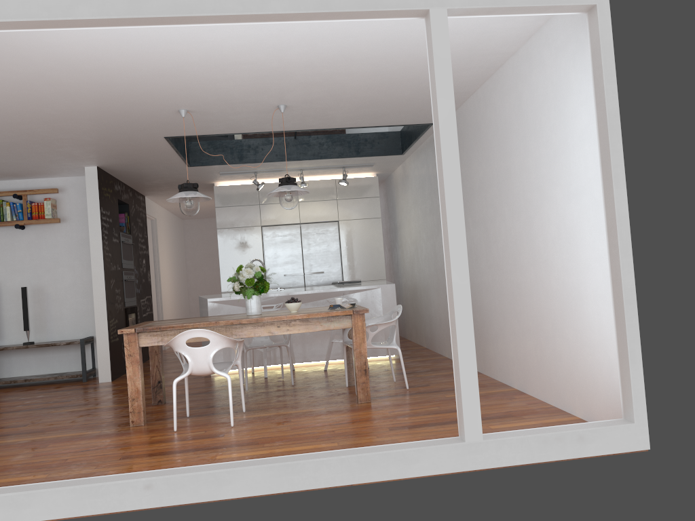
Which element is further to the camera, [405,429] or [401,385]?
[401,385]

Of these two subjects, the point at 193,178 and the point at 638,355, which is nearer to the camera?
the point at 638,355

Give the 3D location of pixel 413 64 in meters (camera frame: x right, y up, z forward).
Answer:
(0.48, 1.44, 4.41)

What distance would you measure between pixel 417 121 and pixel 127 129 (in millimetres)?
2790

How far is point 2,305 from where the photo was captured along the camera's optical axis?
736 cm

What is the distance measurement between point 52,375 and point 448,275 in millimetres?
6009

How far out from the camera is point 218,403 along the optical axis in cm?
513

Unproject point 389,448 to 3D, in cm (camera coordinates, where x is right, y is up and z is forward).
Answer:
(20, -89, 286)

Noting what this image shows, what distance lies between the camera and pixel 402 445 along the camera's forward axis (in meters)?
2.89

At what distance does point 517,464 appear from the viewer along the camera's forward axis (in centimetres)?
298

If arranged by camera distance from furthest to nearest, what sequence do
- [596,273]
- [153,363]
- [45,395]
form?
1. [45,395]
2. [153,363]
3. [596,273]

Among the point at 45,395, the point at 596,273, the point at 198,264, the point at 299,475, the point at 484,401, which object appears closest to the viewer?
the point at 299,475

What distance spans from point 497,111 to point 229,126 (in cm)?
250

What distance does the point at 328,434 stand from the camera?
384 centimetres

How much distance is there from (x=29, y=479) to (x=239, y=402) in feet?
6.37

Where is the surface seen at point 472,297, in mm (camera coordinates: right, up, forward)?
(1189, -351, 5715)

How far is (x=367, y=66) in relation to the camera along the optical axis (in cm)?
438

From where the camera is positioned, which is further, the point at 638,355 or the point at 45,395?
the point at 45,395

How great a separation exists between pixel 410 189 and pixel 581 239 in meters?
4.53

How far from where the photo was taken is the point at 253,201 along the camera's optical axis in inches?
342

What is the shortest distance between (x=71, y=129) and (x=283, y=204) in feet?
6.84

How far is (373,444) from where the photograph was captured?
11.6 ft

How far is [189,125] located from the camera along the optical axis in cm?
558
